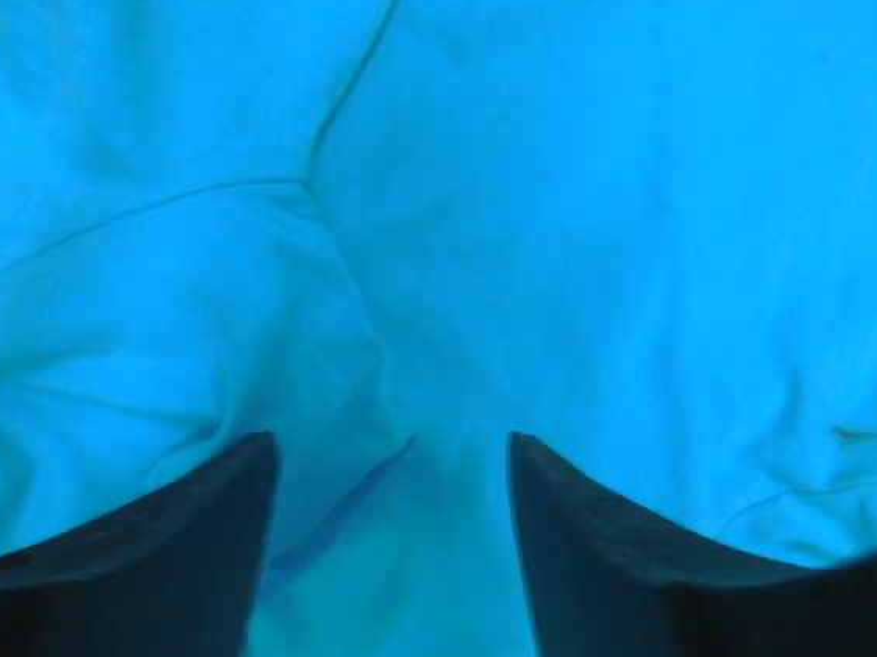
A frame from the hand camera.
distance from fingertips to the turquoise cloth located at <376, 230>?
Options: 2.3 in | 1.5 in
2.3 in
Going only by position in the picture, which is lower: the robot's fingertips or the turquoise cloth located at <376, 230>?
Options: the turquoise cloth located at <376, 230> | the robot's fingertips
the robot's fingertips
